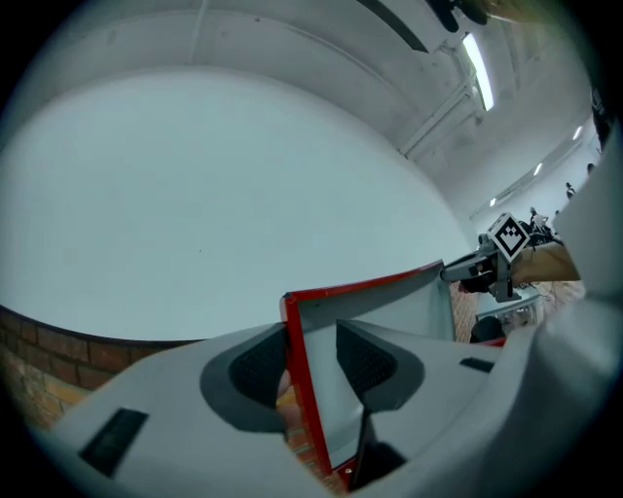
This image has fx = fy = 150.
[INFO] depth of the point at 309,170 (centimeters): 34.8
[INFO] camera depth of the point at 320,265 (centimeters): 24.1
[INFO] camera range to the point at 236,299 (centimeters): 16.1
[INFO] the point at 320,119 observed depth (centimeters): 62.8
